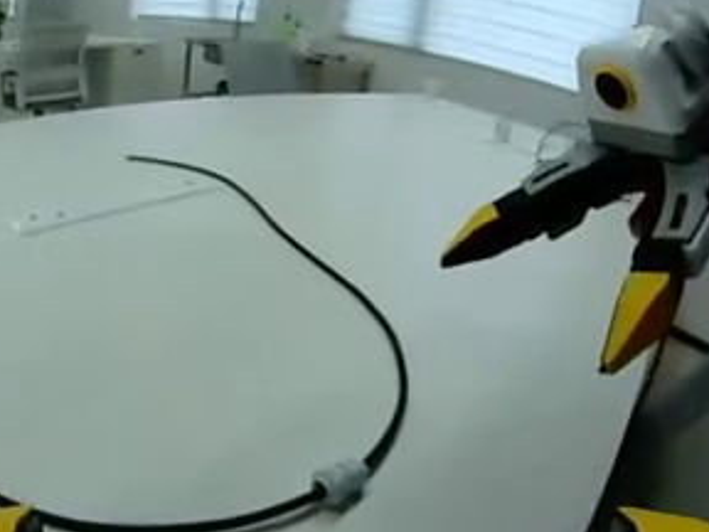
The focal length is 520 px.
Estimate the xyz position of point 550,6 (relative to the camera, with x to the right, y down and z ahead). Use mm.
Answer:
(994, -1305, 2253)

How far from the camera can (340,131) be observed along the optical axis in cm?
118.4

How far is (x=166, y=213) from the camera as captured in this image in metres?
0.60

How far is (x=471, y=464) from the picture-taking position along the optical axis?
12.56 inches

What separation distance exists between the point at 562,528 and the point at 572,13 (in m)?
2.57

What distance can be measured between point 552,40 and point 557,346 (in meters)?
2.33

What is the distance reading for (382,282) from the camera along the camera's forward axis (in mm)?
534

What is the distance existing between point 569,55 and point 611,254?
1.95 metres

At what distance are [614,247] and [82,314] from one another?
0.78 m

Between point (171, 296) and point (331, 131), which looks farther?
point (331, 131)

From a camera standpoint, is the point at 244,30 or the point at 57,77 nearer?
the point at 57,77

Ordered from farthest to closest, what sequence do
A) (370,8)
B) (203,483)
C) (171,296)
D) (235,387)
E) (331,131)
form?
(370,8)
(331,131)
(171,296)
(235,387)
(203,483)

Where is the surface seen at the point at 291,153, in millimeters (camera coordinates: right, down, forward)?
(-112, -204, 926)

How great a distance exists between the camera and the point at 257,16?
135.20 inches

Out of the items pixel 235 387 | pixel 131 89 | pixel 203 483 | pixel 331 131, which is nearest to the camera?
pixel 203 483

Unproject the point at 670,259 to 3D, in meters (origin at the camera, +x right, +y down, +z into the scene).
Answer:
(0.151, -0.004, 0.216)

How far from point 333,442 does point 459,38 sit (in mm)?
2728

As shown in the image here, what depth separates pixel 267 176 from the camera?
78.9 centimetres

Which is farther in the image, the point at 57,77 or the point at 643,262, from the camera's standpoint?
the point at 57,77

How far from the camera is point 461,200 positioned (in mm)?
846

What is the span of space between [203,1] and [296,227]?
395.4cm

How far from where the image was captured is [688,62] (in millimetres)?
215

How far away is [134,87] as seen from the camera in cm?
337.1
